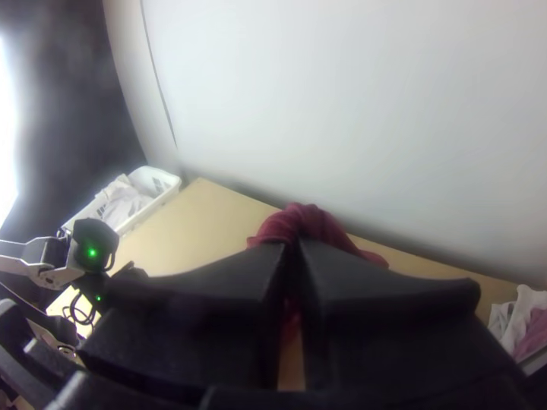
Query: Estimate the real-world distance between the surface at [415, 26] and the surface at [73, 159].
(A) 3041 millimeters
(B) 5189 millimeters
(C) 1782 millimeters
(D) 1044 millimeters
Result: C
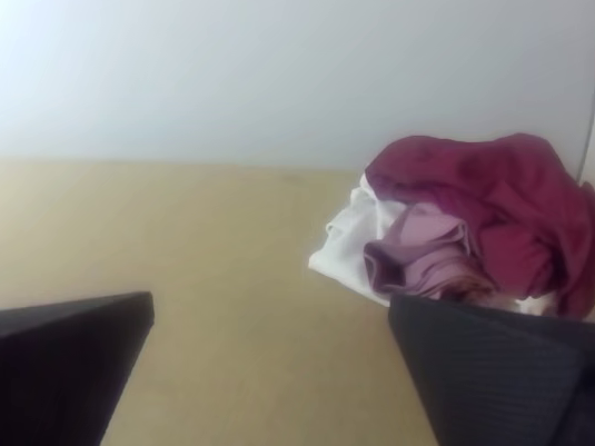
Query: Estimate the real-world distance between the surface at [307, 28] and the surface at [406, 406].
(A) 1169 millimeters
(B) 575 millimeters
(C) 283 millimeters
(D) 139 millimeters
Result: B
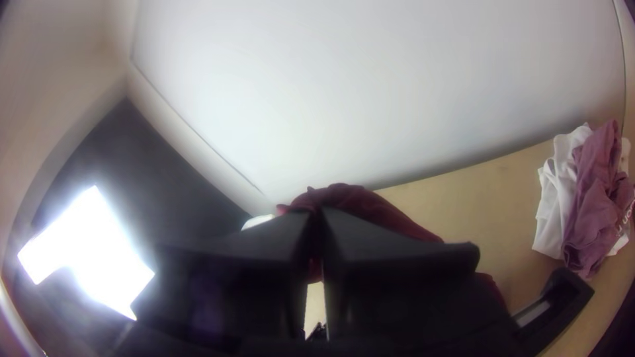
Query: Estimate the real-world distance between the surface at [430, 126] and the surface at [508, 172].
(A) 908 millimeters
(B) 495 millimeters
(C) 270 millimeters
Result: C
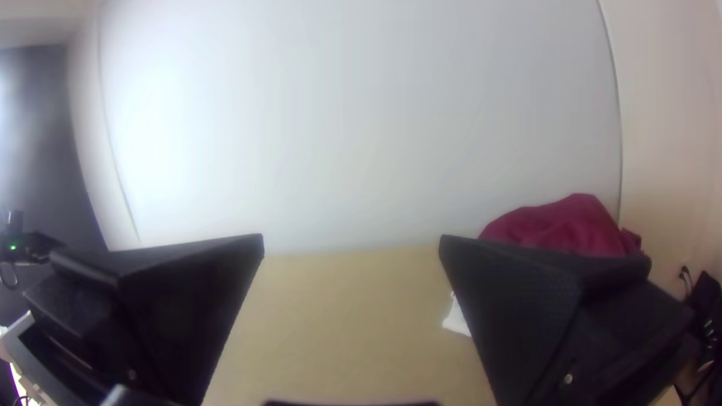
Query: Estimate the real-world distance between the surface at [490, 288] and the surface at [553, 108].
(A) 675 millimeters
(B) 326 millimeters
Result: A
